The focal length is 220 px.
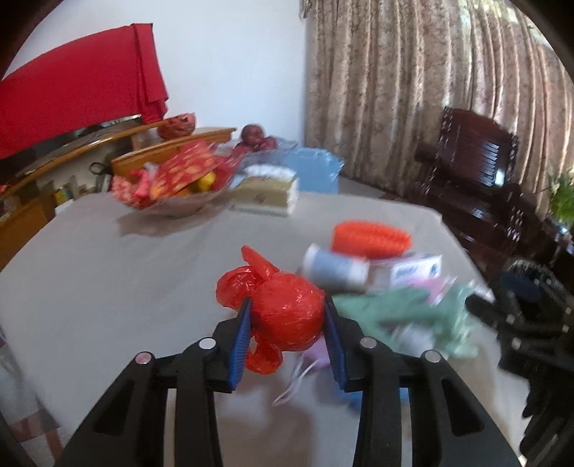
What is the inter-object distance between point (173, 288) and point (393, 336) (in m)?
0.267

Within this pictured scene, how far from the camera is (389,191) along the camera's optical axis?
6.367ft

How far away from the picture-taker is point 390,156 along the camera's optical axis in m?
1.788

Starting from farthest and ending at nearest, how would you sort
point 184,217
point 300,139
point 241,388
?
1. point 300,139
2. point 184,217
3. point 241,388

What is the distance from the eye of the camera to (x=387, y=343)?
0.153 m

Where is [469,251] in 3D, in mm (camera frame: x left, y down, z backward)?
(-1040, 38, -941)

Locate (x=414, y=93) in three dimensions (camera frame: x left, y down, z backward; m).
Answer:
(-1.094, -1.291, -1.318)

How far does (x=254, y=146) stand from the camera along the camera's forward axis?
0.611 meters

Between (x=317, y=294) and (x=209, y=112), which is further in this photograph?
(x=209, y=112)

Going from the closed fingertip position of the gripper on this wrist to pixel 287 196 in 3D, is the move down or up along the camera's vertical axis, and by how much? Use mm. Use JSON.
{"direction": "up", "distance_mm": 125}

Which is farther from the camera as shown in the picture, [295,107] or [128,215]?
[295,107]

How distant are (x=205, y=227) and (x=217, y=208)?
0.257 feet

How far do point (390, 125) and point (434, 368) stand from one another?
214.0 cm

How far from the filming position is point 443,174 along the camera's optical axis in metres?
1.333

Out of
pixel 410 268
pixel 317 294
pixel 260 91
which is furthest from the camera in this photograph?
pixel 260 91

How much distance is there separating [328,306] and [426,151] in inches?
49.18

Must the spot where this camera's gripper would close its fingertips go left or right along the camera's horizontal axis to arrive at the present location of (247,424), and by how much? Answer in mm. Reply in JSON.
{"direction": "left", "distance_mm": 34}

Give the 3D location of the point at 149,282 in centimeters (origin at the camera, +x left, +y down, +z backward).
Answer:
(19.9, 5.5, -26.9)

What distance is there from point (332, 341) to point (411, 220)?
1.469ft

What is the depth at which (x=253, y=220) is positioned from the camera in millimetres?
417

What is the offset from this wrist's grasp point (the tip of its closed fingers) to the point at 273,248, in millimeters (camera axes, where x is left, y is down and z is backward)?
(21, -29, -216)

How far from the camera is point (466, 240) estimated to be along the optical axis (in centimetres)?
93.8

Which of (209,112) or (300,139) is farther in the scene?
(300,139)

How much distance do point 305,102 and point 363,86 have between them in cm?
80.0

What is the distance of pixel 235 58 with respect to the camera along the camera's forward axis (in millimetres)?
1342

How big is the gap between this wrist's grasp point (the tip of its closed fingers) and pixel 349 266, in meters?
0.129

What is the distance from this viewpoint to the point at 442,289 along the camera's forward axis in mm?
198
